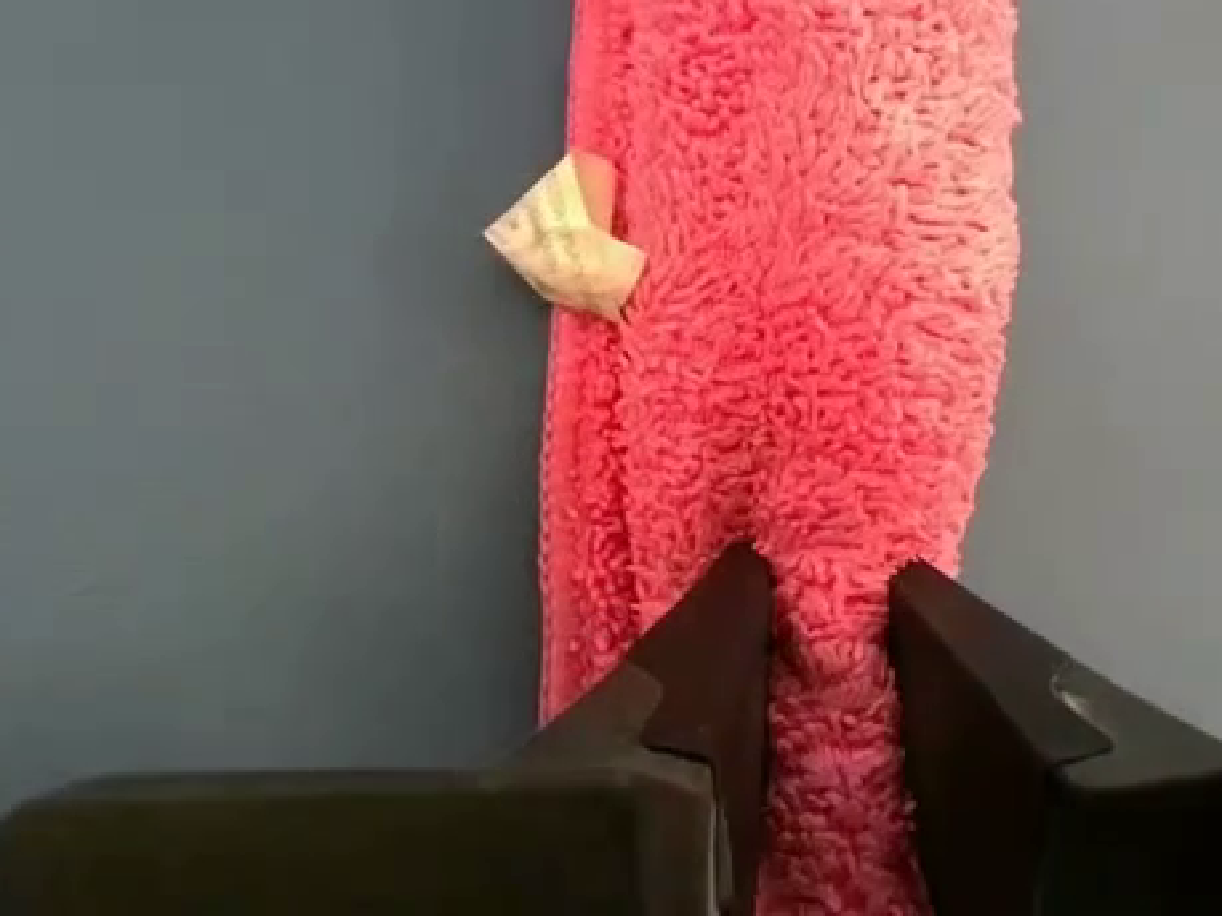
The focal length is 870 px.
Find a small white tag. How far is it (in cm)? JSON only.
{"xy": [568, 243], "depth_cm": 10.9}
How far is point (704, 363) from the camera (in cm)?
10.6
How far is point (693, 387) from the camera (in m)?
0.106
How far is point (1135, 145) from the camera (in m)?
0.176
